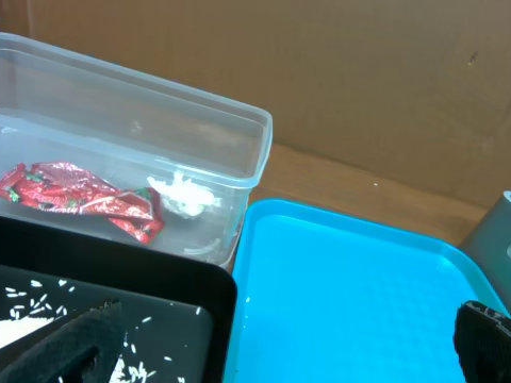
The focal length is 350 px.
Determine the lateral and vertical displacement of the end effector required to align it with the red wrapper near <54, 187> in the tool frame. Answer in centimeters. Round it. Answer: left by 20, down by 5
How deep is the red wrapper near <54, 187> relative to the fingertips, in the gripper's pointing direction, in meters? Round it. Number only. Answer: 0.20
